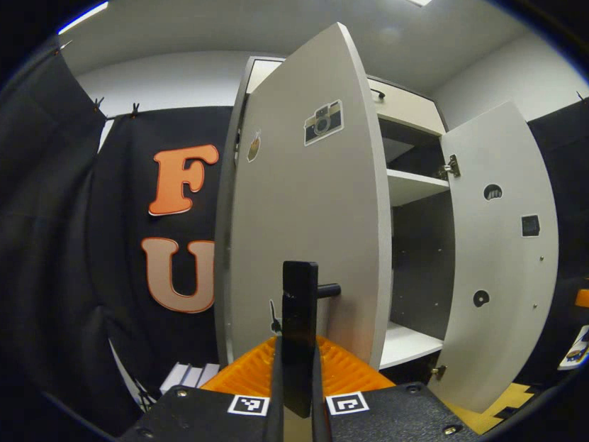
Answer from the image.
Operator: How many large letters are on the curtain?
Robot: Two letters
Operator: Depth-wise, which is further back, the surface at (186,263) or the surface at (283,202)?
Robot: The surface at (186,263)
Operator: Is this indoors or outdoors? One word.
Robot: Indoors
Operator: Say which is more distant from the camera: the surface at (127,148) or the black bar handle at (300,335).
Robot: The surface at (127,148)
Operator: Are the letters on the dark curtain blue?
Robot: No, the letters on the dark curtain are orange.
